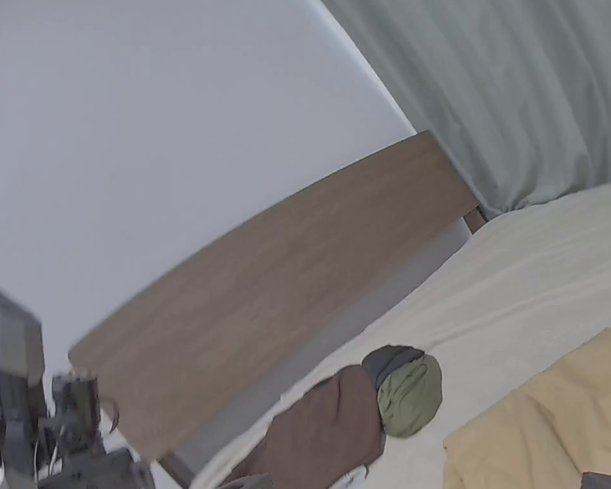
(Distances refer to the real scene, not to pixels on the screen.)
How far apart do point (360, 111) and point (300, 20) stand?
0.527m

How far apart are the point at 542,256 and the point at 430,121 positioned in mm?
863

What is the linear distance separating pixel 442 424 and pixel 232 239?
82.7 cm

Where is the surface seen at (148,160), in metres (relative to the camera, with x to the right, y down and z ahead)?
(-0.522, -0.281, 1.122)

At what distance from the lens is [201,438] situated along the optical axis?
0.877 meters

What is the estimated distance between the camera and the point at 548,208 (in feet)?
2.969

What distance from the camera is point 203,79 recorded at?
4.064ft

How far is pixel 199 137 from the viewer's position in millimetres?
1178

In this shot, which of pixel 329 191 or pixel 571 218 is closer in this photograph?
pixel 571 218

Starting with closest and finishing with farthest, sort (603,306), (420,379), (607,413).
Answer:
(607,413)
(603,306)
(420,379)

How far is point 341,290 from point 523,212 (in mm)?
730

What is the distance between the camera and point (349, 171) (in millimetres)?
1199

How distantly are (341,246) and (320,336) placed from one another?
0.978 ft

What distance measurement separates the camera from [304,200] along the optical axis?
3.713ft

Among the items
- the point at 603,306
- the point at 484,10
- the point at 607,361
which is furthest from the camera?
the point at 484,10

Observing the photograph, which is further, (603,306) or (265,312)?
(265,312)

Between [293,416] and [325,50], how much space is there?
1.430 m

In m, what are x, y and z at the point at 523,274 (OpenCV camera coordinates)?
(0.446, 0.048, 0.589)

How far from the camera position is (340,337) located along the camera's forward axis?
1.047 m

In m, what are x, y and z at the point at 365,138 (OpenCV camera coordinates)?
(0.219, -0.427, 1.329)

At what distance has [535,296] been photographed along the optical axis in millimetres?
477

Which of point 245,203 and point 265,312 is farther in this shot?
point 245,203

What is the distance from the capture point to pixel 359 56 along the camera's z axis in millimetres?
1446
